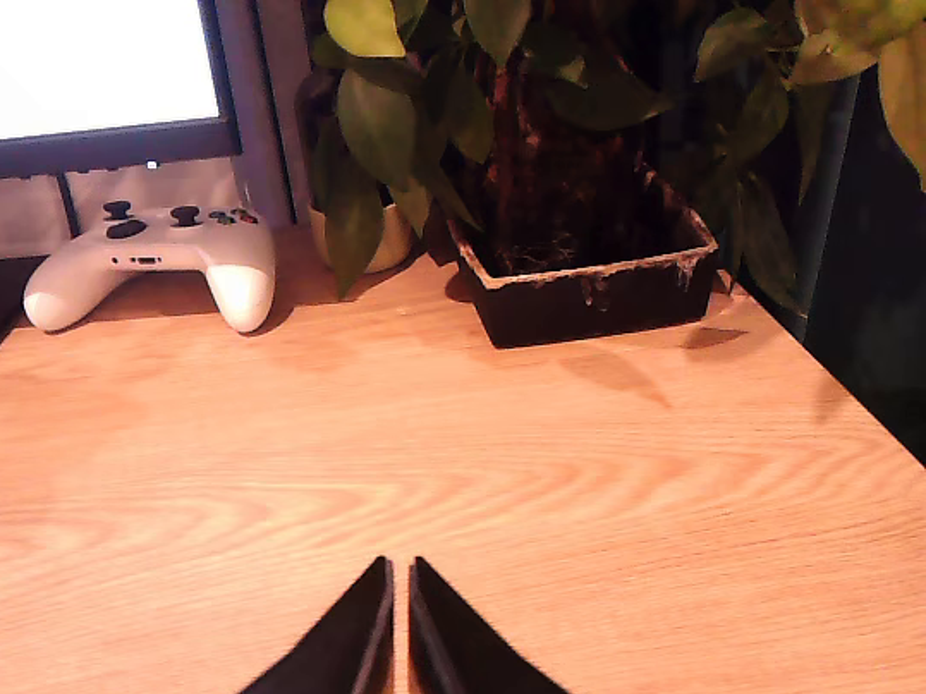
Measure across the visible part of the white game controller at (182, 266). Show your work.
Actual size ≈ 15.0 cm
Opposite edges: (42, 265), (274, 267)
Size in pixels = √((274 - 42)² + (267 - 265)²) = 232 px
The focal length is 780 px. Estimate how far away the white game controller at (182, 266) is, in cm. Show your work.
Depth = focal length × actual size / size in pixels = 780 × 15.0 / 232 = 50.4 cm
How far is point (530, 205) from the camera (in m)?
0.46
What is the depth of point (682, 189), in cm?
46.2
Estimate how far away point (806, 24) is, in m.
0.33
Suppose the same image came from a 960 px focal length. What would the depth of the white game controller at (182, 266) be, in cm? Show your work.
Depth = focal length × actual size / size in pixels = 960 × 15.0 / 232 = 62.1 cm
